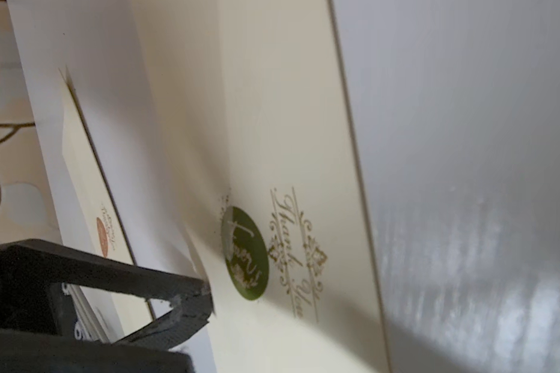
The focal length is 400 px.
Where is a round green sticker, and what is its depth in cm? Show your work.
Position in the image: (243, 244)
Opposite edges: (231, 206), (258, 297)
Apparent size = sqrt((258 - 231)^2 + (297 - 206)^2) = 95 px
Real size: about 3.1 cm
Depth = focal length * real size / apparent size = 400 * 3.1 / 95 = 13.1 cm
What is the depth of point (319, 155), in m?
0.098
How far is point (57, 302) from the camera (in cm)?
18.3
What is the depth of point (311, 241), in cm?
11.0
